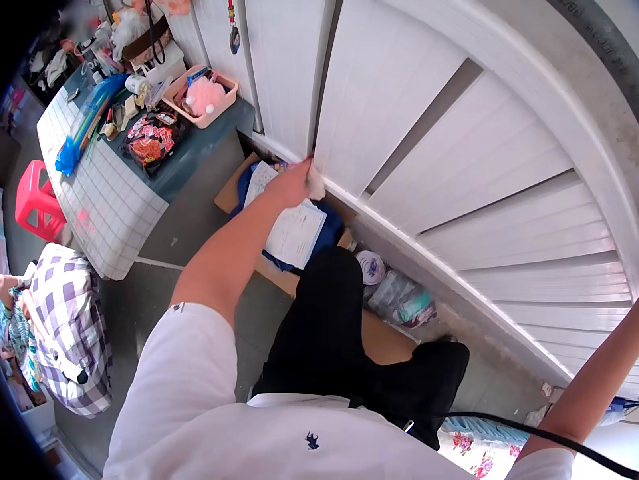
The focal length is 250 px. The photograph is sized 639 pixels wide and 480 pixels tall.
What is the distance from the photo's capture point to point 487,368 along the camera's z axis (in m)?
1.106

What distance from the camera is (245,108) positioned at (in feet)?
1.585

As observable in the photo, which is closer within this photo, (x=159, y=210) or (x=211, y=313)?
(x=211, y=313)

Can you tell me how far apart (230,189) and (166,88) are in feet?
1.436

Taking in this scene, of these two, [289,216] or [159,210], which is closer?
[159,210]

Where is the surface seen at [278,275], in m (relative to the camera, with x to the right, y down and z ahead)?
(-0.162, 0.139, 0.946)

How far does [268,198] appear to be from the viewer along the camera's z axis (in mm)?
453

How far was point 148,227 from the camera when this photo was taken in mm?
436

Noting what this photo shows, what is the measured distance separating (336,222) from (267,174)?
0.988 ft

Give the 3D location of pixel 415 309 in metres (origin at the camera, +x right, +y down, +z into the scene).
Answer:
(0.413, 0.305, 0.980)

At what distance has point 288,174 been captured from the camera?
0.522 meters

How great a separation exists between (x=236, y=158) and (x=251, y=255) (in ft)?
1.642

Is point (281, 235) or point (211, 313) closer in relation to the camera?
point (211, 313)

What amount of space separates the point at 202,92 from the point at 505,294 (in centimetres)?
85.9

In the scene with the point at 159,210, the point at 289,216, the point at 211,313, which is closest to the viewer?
the point at 211,313

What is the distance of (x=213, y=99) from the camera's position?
1.259 ft

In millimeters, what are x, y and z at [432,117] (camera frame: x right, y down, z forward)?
(132, -151, 247)

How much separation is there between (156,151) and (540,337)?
1.215m

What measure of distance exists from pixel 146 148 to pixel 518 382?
2217 mm

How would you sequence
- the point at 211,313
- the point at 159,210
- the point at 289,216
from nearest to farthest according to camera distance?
the point at 211,313 < the point at 159,210 < the point at 289,216

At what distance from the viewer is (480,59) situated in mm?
125

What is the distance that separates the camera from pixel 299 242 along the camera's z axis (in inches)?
30.64

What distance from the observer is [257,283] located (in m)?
0.987
